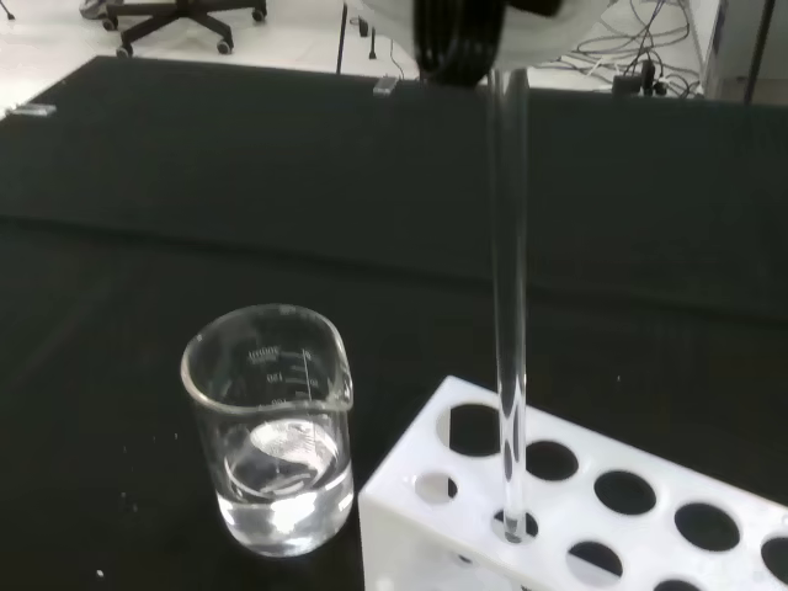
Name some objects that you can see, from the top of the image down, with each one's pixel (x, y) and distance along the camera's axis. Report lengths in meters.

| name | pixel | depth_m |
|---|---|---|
| glass beaker | [270, 387] | 0.365 |
| white test tube rack | [627, 518] | 0.260 |

